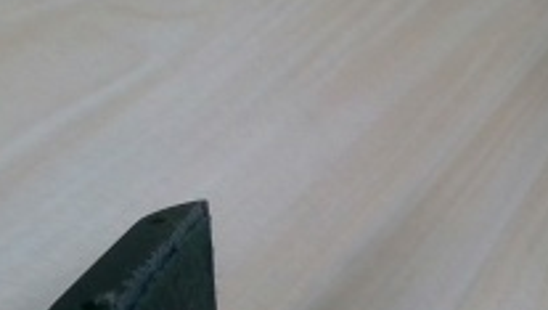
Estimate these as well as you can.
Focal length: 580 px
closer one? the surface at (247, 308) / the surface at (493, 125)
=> the surface at (247, 308)
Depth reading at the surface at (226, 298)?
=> 15.6 centimeters
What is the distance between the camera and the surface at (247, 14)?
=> 21.9 centimeters
